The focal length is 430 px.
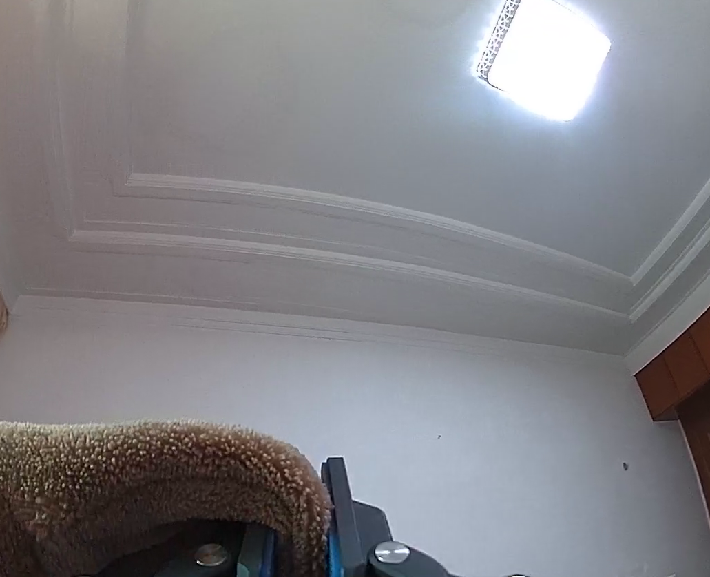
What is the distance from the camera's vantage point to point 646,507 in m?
2.24

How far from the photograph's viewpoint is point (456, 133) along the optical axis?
192.1 centimetres

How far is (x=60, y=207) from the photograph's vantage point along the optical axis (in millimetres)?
1710

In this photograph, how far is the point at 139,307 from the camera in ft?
7.32

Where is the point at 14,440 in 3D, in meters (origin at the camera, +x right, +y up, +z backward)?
(-0.070, -0.028, -0.063)

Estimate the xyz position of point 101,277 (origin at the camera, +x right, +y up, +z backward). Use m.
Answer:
(-1.396, 0.109, -2.081)

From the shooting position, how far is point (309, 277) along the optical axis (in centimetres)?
239.4

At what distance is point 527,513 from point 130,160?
2.67 meters

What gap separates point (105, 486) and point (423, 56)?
6.229 ft

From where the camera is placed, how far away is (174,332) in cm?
218.3

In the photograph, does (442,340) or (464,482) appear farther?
(442,340)

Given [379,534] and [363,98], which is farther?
[363,98]

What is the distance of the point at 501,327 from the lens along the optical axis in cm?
299.0

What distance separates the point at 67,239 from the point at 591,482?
3.41 m

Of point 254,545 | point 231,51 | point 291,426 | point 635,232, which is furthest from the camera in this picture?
point 635,232

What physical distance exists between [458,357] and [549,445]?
843 millimetres

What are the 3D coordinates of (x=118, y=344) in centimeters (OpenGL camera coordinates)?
(-125.2, -26.3, -200.1)

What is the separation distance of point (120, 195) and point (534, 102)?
6.466ft

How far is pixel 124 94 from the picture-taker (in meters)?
1.44

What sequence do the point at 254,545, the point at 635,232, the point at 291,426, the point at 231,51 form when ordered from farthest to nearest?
the point at 635,232
the point at 291,426
the point at 231,51
the point at 254,545

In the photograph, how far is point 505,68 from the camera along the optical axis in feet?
5.26

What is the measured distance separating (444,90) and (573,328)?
2.28m

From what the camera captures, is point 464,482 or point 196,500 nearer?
point 196,500
